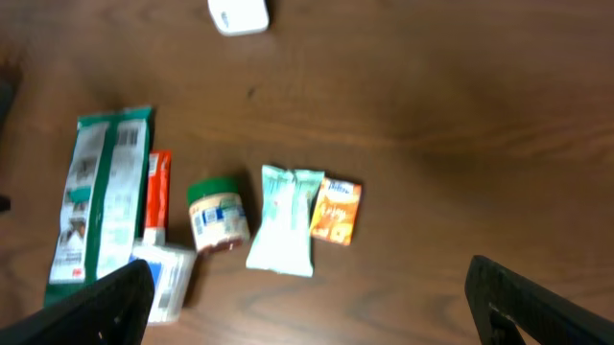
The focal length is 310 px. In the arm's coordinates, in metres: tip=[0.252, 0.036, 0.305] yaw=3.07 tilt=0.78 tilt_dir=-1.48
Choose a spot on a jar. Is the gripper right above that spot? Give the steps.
Jar: pixel (221, 231)
Spot straight below the gripper: (344, 280)
Gap right in the image: about -0.140 m
Gap up in the image: about 0.054 m
Image right, in the arm's axes = (cos(yaw), sin(yaw)) = (cos(3.07), sin(3.07)) = (-0.997, 0.072)
Image up, in the arm's axes = (-sin(yaw), cos(yaw)) = (-0.072, -0.997)
Move = gap right * image right + gap up * image up = -0.140 * (-0.997, 0.072) + 0.054 * (-0.072, -0.997) = (0.136, -0.064) m
New position = tip + move = (0.252, 0.036) + (0.136, -0.064) = (0.388, -0.028) m
Length of the move = sqrt(0.136^2 + (-0.064)^2) = 0.150 m
Lined up (within 0.02 m)? 0.150 >= 0.02, so no
